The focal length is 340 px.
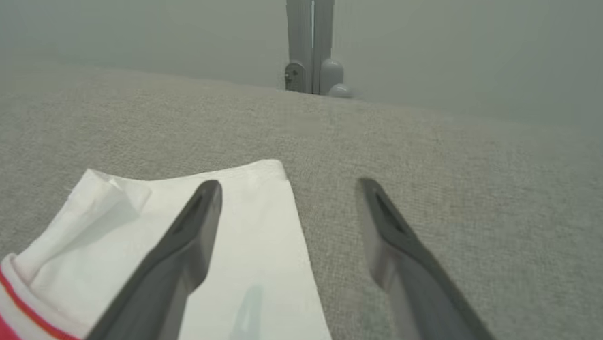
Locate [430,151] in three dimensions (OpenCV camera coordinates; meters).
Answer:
(0.081, -0.012, 0.218)

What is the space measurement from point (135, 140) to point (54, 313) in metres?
0.118

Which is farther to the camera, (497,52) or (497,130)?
(497,52)

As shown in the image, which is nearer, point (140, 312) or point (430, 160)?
point (140, 312)

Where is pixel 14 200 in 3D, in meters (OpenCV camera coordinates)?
(-0.170, 0.018, 0.183)

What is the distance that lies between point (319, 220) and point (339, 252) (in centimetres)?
2.0

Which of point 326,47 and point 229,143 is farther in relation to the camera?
point 326,47

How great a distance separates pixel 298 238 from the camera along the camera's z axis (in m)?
0.167

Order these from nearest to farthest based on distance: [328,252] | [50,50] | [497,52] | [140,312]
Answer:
1. [140,312]
2. [328,252]
3. [497,52]
4. [50,50]

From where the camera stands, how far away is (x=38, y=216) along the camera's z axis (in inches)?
6.89

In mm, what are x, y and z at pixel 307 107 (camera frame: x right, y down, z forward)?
(4, -47, 255)

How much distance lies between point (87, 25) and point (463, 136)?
688mm

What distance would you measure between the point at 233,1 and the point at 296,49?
0.400ft

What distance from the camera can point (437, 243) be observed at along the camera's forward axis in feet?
0.554

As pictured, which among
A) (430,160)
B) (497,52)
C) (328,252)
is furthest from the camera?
(497,52)

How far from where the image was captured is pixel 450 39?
47.4cm

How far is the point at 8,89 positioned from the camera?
274mm

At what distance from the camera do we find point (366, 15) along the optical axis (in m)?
0.483

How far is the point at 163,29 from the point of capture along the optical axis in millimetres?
565

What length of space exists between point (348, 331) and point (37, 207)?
0.180 meters

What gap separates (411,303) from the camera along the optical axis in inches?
2.88

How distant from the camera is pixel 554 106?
496mm

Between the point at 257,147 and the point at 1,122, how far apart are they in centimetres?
20.7
